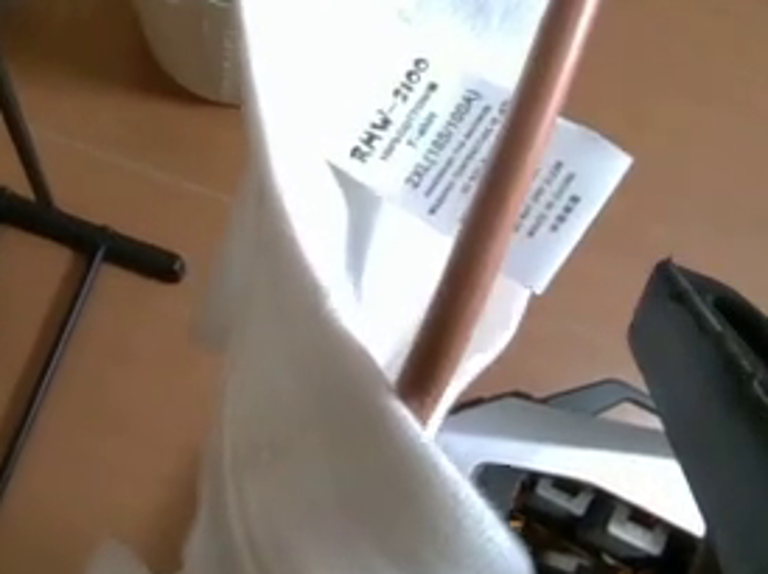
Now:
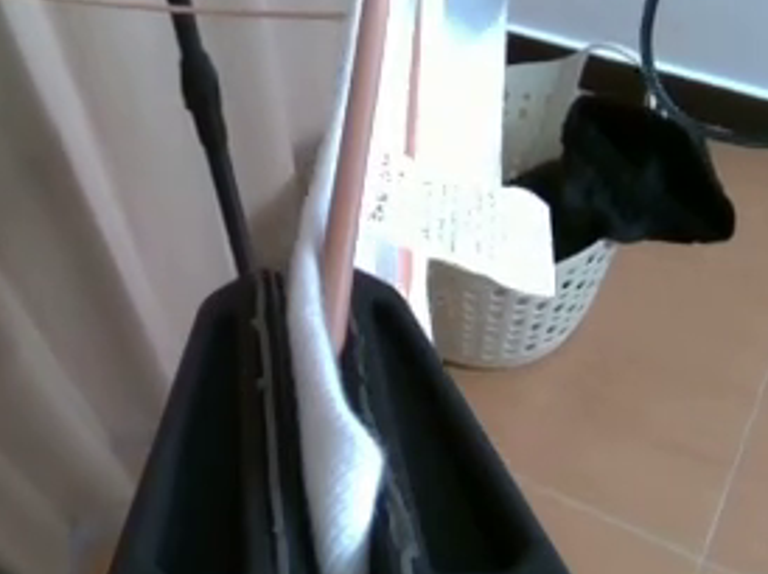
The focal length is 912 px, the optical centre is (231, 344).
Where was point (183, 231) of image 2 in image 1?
out of view
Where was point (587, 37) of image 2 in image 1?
out of view
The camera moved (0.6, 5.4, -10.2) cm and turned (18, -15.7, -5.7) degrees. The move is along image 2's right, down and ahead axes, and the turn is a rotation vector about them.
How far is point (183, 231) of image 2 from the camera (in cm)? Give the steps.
Match in image 1: out of view, so can't triangulate
Depth ≈ 138.1 cm
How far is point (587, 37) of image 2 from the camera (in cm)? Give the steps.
Match in image 1: out of view, so can't triangulate
Depth ≈ 173.1 cm
